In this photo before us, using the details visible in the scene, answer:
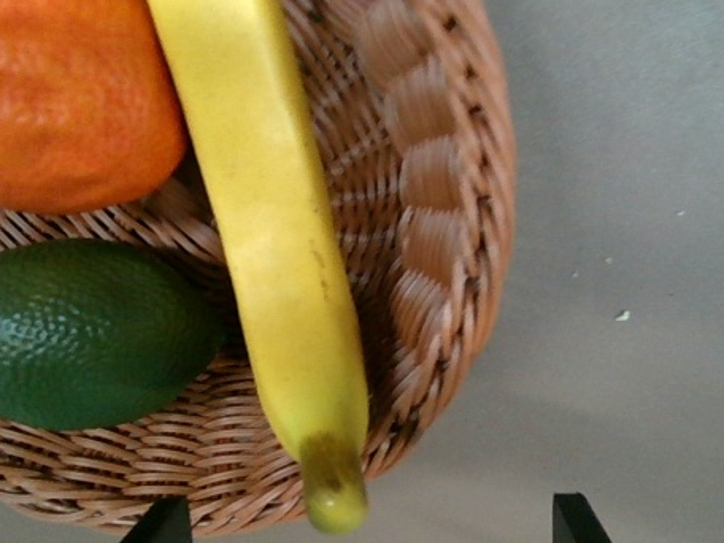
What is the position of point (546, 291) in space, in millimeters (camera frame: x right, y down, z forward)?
(75, 8, 244)

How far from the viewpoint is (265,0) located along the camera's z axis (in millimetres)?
169

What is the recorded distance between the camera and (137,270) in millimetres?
208

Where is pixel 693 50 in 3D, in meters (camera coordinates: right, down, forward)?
(0.118, -0.079, 0.210)

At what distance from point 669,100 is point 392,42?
0.109m

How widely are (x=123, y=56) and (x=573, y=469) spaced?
0.238 metres

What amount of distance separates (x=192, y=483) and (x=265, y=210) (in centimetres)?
11.0

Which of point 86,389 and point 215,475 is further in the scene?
point 215,475

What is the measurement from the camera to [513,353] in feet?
0.834

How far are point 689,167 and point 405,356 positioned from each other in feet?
0.428

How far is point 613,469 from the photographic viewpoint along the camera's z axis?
0.874 ft

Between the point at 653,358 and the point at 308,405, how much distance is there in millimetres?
154

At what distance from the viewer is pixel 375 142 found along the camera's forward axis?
0.219 metres

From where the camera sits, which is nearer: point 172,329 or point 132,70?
point 132,70

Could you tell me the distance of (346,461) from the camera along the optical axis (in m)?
0.160

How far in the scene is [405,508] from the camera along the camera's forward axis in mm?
287

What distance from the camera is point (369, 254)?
229 millimetres

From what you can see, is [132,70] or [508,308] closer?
[132,70]

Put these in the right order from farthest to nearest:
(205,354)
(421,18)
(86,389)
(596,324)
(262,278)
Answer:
(596,324), (205,354), (86,389), (262,278), (421,18)

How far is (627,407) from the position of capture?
25.6 cm

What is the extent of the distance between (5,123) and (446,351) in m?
0.134

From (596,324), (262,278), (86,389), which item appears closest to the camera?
(262,278)

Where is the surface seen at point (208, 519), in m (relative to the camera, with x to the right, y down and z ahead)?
(-0.053, 0.086, 0.215)
